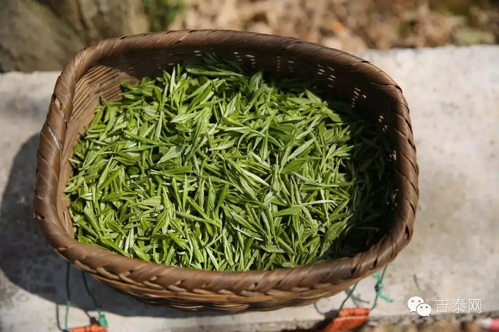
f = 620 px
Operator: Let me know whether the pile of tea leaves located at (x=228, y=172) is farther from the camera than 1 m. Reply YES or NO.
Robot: NO
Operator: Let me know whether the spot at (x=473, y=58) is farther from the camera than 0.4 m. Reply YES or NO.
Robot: YES
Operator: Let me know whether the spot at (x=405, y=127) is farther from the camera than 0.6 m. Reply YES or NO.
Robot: NO
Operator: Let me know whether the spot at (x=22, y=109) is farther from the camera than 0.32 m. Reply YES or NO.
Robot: YES
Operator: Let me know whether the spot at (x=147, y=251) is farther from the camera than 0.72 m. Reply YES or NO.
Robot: NO
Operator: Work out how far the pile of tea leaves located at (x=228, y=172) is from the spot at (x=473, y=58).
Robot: 29.6 cm
